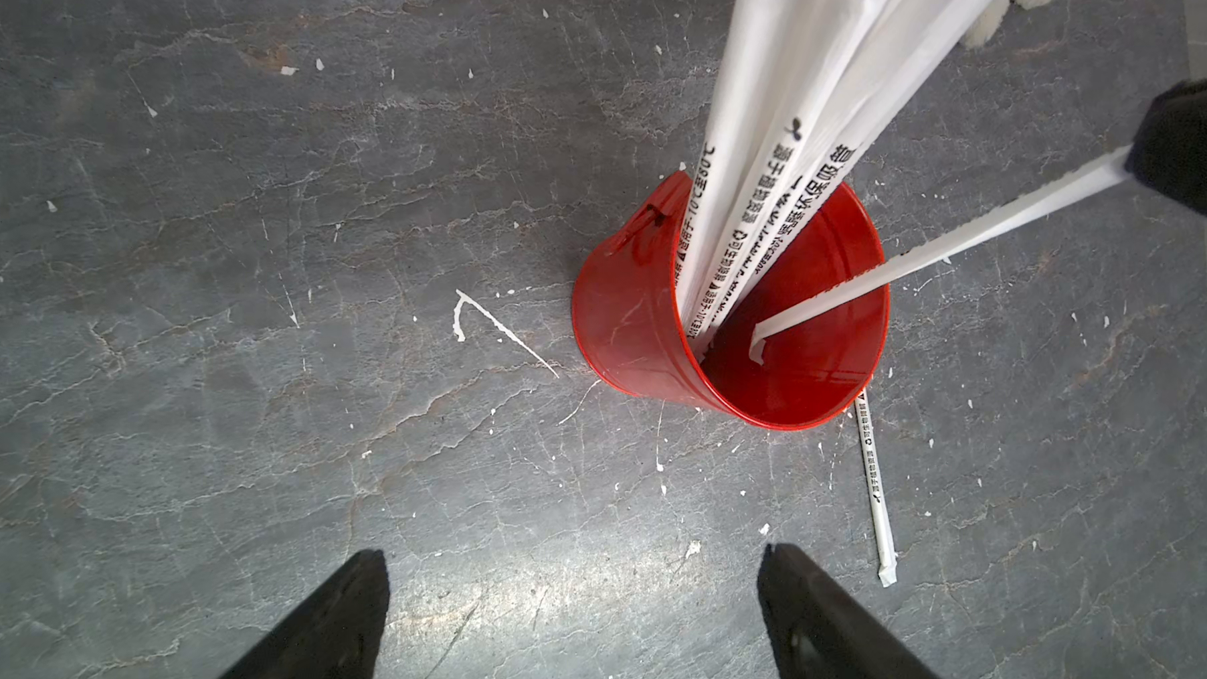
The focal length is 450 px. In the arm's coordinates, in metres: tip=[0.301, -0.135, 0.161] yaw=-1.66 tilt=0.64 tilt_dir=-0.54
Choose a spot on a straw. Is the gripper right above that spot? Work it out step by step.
Straw: pixel (833, 298)
Where the gripper would land: (488, 457)
Offset right in the image ≈ 0.108 m
Offset up in the image ≈ 0.066 m
Image right, in the arm's axes = (cos(yaw), sin(yaw)) = (cos(-1.66), sin(-1.66)) = (-0.089, -0.996)
Image up, in the arm's axes = (-sin(yaw), cos(yaw)) = (0.996, -0.089)
Move = offset right × image right + offset up × image up = 0.108 × (-0.089, -0.996) + 0.066 × (0.996, -0.089) = (0.056, -0.113) m
Goal = tip + move = (0.301, -0.135) + (0.056, -0.113) = (0.357, -0.248) m
Distance to move = √(0.056² + (-0.113)²) = 0.126 m
Lined up (within 0.02 m)? 0.126 ≥ 0.02, so no
